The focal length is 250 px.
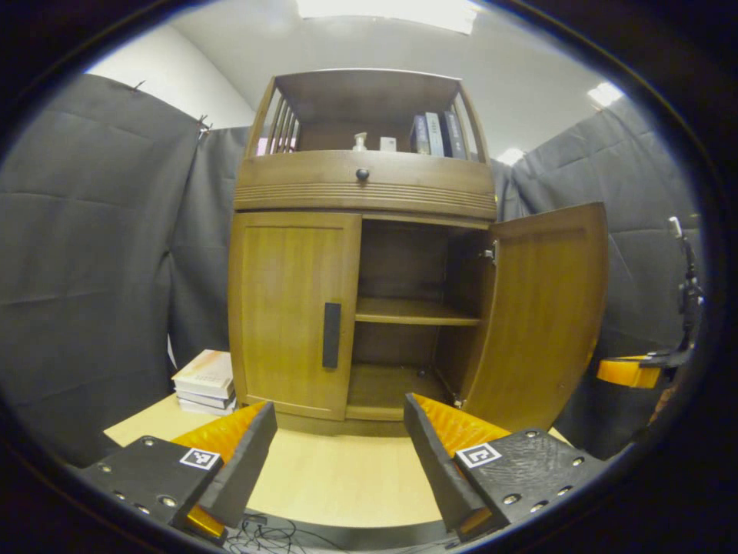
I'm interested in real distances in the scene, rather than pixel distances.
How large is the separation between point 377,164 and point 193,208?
3.334 ft

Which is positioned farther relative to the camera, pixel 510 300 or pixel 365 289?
pixel 365 289

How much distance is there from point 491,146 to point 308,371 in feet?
5.037

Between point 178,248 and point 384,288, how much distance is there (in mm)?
1007

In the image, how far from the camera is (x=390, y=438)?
545 mm

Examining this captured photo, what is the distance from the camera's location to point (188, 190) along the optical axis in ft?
3.101

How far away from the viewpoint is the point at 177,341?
0.923 m

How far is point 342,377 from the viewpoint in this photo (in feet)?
1.661

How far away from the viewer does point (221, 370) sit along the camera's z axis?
63.8 cm

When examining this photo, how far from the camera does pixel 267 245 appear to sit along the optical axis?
1.607ft

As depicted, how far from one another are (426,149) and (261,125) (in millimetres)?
478

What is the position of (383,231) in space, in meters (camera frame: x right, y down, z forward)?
(0.052, -0.178, 0.843)

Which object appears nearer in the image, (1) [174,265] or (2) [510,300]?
(2) [510,300]

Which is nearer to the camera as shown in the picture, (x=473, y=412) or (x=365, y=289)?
(x=473, y=412)

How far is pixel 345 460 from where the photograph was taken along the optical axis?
1.433ft

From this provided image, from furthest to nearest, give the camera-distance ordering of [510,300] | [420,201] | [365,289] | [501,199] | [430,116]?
[501,199]
[365,289]
[430,116]
[420,201]
[510,300]

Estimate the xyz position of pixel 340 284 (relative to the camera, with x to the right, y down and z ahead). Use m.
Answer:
(-0.057, 0.017, 0.493)

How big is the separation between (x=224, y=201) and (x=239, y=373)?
93.5 centimetres

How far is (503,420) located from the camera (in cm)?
33.5

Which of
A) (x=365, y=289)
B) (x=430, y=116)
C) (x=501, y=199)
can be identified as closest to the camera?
(x=430, y=116)

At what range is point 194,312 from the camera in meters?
0.953

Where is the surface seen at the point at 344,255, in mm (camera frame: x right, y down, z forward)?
(-50, -49, 490)

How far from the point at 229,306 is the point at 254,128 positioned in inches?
21.69
